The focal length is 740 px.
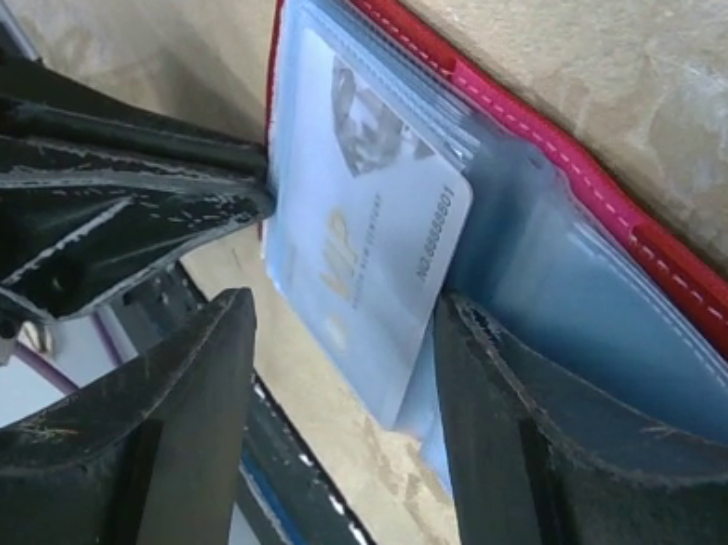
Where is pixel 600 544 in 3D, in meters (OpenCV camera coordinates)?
(0.017, 0.020, 0.056)

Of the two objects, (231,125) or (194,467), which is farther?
(231,125)

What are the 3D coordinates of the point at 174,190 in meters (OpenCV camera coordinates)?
(-0.049, -0.021, 0.187)

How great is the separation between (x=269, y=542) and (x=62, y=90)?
0.792 ft

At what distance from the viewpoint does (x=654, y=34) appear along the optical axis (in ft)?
0.326

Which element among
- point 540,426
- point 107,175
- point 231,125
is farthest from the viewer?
point 231,125

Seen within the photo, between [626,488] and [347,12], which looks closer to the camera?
[626,488]

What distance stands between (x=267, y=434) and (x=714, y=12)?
25.2 centimetres

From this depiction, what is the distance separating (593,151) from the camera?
0.116 meters

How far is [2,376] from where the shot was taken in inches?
102.89

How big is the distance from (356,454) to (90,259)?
0.105 m

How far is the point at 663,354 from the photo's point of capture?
0.111 meters

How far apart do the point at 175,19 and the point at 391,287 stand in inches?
5.10

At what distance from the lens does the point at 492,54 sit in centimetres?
12.5

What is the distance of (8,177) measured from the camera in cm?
17.3

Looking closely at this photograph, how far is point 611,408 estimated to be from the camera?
0.087 meters

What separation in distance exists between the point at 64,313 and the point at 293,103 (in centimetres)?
10.4

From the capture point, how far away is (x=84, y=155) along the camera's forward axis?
0.589 feet

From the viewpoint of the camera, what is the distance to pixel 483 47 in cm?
12.6

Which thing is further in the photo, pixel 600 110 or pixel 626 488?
pixel 600 110

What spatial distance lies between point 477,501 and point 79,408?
0.055 meters

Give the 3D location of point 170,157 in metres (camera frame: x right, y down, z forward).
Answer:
(-0.051, -0.030, 0.189)

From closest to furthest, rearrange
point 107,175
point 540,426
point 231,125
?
point 540,426
point 107,175
point 231,125
